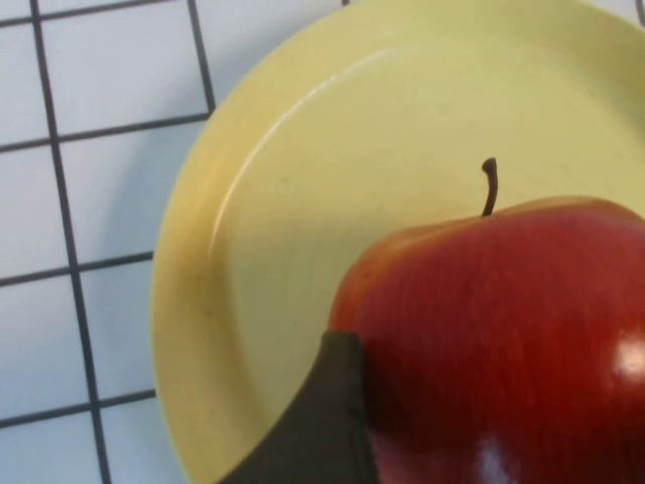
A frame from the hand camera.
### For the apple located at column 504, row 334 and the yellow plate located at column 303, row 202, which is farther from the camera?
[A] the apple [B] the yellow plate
[B] the yellow plate

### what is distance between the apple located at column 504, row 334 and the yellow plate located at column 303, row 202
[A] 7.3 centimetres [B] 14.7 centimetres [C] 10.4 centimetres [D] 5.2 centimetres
[C] 10.4 centimetres

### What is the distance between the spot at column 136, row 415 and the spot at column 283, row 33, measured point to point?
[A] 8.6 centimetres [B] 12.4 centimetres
[B] 12.4 centimetres

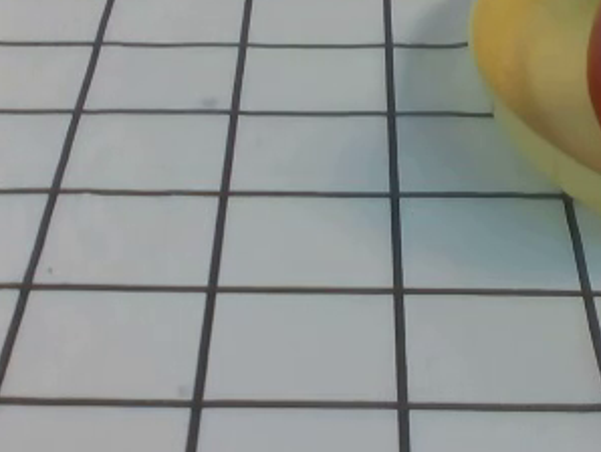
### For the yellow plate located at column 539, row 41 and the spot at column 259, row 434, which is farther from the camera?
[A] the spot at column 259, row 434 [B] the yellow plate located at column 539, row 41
[B] the yellow plate located at column 539, row 41

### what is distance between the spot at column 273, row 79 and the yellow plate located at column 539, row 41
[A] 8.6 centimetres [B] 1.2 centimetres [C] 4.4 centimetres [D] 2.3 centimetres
[A] 8.6 centimetres

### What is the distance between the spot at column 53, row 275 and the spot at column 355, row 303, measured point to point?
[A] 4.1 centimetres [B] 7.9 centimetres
[B] 7.9 centimetres

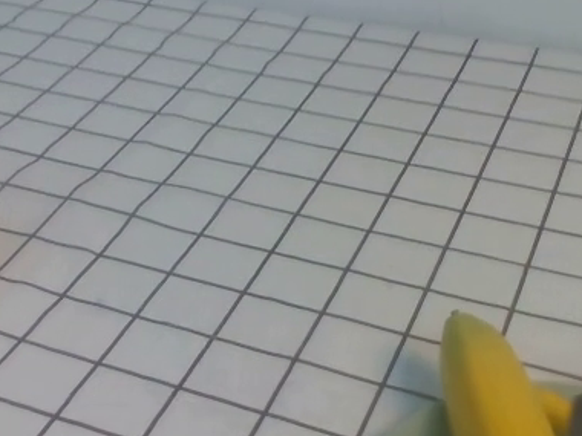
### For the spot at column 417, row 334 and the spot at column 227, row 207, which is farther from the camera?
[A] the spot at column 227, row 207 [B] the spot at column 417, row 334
[A] the spot at column 227, row 207

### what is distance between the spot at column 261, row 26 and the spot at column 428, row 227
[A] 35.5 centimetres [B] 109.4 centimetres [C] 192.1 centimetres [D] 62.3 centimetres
[A] 35.5 centimetres

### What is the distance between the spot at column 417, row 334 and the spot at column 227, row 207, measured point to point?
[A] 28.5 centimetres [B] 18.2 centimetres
[B] 18.2 centimetres

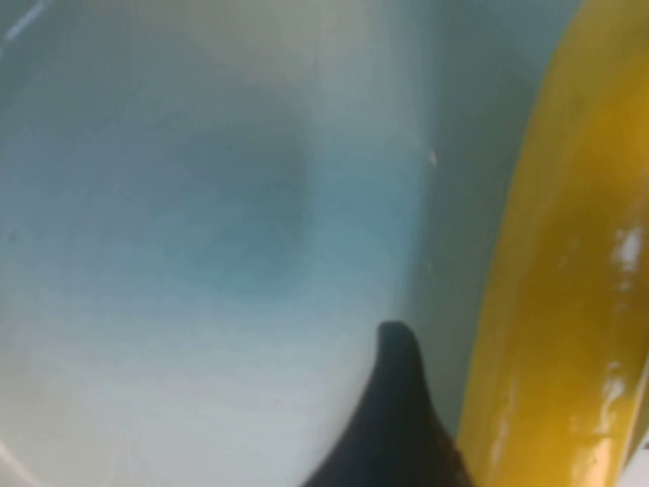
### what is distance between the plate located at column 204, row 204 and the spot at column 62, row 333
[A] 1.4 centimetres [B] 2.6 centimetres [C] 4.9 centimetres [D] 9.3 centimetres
[C] 4.9 centimetres

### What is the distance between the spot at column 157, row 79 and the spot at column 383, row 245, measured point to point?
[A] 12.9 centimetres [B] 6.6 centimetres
[B] 6.6 centimetres

